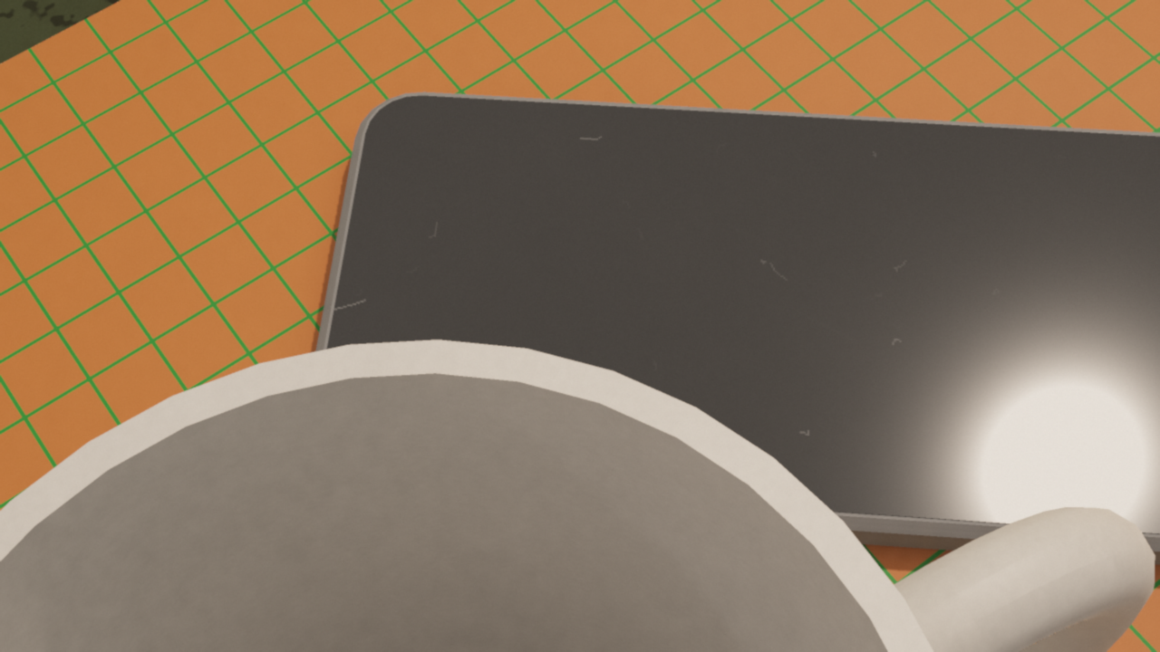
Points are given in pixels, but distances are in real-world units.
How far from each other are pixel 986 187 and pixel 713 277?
4.7 cm

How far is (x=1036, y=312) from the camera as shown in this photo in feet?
0.758

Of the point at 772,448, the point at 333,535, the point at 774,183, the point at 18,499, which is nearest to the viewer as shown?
the point at 18,499

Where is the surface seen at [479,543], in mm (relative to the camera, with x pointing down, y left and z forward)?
(22, 10, 154)

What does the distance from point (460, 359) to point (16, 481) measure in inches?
5.21

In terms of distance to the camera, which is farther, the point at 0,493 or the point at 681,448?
the point at 0,493

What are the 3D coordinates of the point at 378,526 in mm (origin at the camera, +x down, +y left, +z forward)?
(19, 19, 148)

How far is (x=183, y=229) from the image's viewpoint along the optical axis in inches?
9.84

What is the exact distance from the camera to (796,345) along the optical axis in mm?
229

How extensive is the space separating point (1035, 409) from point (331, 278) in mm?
108

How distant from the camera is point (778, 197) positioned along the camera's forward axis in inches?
9.51

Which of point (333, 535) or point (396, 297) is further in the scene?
point (396, 297)

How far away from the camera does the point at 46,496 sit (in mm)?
116

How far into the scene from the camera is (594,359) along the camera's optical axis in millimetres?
228

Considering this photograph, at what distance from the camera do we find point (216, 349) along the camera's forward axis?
239 mm

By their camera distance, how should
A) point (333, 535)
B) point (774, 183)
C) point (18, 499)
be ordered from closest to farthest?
1. point (18, 499)
2. point (333, 535)
3. point (774, 183)

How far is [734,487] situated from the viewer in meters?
0.118

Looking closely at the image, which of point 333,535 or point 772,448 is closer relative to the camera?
point 333,535

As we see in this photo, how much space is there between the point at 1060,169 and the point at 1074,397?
0.133 ft

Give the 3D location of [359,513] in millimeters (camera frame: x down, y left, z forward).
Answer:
(18, 21, 144)

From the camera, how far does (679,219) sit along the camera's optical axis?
240 mm

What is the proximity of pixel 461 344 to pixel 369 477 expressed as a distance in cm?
2.2
